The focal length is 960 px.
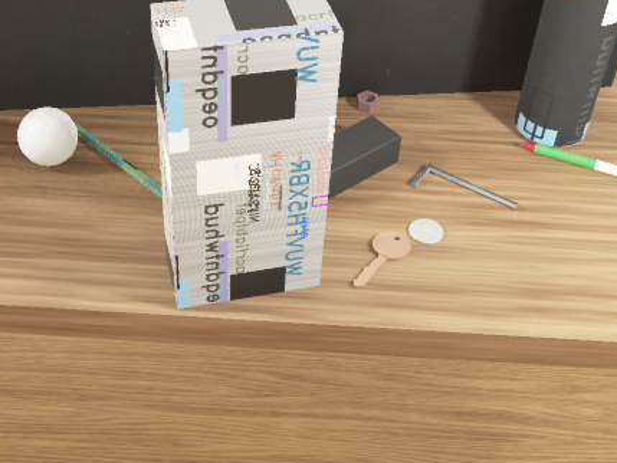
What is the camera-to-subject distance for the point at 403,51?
71.9 centimetres

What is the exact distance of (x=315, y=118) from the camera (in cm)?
50.3

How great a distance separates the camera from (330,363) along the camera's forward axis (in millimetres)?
1602

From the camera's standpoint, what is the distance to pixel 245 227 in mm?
544

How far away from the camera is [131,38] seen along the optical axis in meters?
0.679

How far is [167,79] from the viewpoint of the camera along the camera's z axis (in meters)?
0.461

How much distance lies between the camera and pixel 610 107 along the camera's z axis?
75.2 centimetres

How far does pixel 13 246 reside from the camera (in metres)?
0.606
